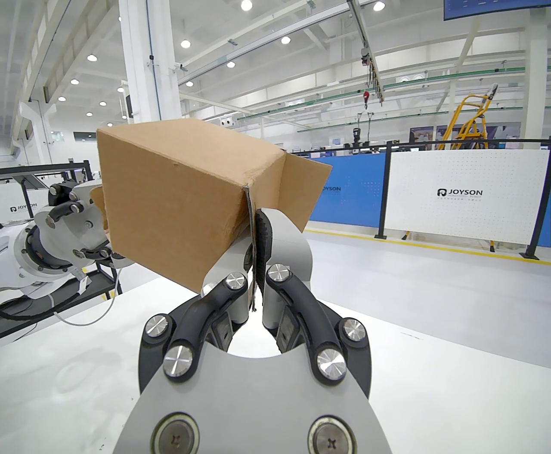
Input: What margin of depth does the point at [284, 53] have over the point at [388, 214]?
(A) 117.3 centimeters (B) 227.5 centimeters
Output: (B)
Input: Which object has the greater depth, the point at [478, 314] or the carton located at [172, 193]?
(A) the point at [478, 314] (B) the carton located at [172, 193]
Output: (A)
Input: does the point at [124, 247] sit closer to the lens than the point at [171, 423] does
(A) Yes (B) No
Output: (B)
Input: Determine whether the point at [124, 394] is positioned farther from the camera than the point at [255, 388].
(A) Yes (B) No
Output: (A)
